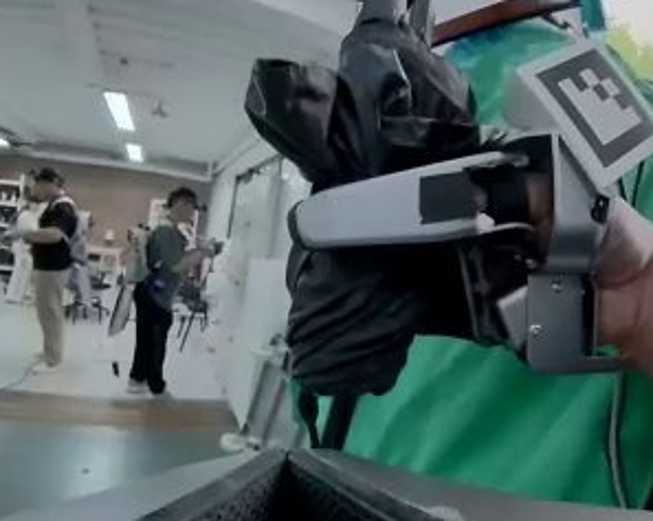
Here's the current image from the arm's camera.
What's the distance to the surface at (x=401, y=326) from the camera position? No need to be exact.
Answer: ~171mm
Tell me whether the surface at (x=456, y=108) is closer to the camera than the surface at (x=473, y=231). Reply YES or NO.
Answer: NO
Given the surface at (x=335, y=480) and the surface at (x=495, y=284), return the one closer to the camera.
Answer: the surface at (x=335, y=480)
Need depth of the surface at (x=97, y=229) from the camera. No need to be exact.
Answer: ~4211mm
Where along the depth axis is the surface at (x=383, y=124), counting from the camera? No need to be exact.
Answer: ~157mm
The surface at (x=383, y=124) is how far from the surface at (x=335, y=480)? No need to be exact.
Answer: ~150mm
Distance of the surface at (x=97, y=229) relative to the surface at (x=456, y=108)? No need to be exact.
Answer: ~5323mm
